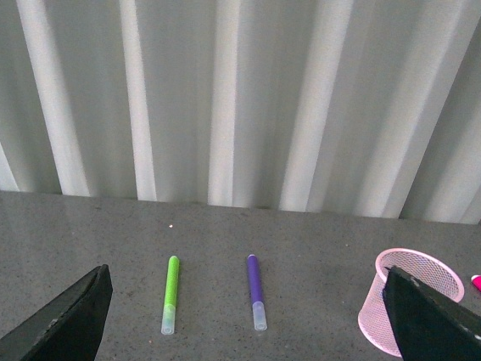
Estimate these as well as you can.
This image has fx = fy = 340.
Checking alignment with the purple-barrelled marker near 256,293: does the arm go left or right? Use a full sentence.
Relative to the end effector, the purple-barrelled marker near 256,293 falls on the right.
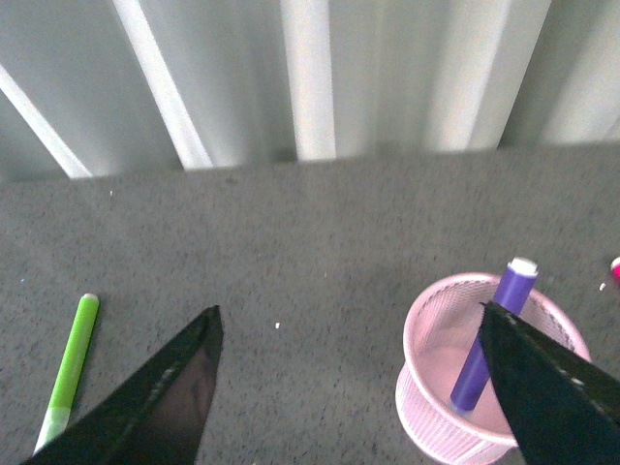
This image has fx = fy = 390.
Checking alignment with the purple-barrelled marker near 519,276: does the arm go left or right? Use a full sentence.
Relative to the end effector, the purple-barrelled marker near 519,276 falls on the right.
